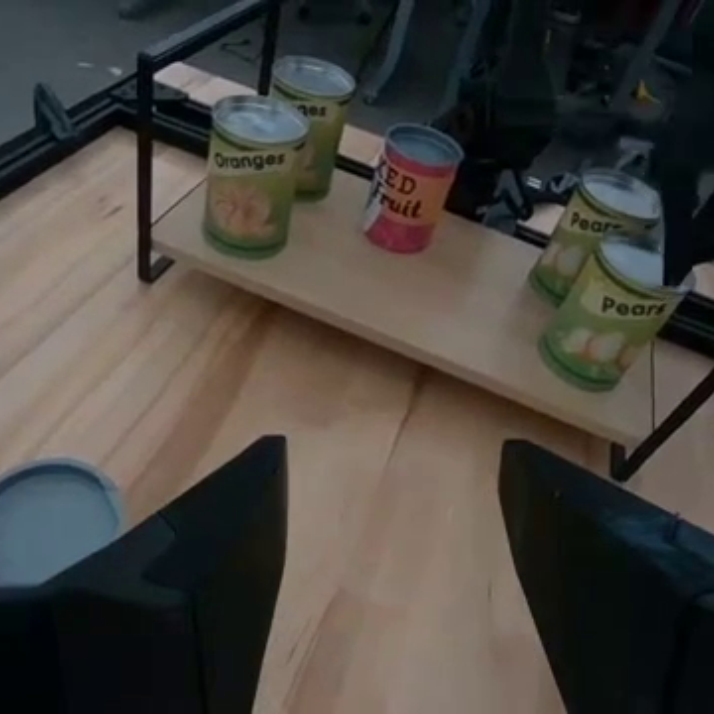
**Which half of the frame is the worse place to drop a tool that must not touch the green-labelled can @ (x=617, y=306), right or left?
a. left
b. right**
b

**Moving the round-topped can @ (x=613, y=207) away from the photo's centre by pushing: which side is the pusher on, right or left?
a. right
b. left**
b

